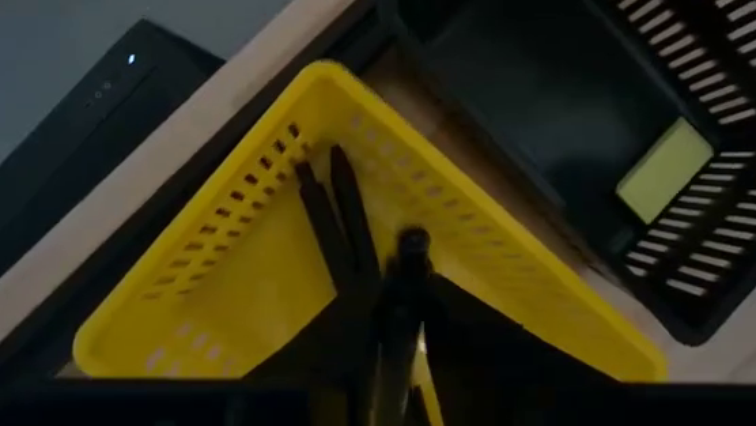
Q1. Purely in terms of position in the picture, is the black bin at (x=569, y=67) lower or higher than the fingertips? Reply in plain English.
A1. In the picture, the black bin at (x=569, y=67) appears higher than the fingertips.

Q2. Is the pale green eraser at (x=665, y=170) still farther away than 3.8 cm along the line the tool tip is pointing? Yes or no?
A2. Yes.

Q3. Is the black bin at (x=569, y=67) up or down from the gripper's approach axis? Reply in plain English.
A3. To aim directly at the black bin at (x=569, y=67), the end effector must shift, in its own frame, up.

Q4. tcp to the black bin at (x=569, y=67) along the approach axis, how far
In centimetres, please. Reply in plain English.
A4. The along-axis distance from the fingertips to the black bin at (x=569, y=67) works out to 10.5 cm.

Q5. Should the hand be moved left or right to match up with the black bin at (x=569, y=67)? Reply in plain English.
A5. From the hand's current position, the black bin at (x=569, y=67) is to the right.

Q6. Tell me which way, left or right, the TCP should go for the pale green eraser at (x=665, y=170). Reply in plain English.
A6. Relative to the gripper, the pale green eraser at (x=665, y=170) is on the right.

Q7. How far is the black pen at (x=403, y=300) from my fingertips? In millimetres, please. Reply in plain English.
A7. The black pen at (x=403, y=300) is located 14 mm from the end effector's fingertips.

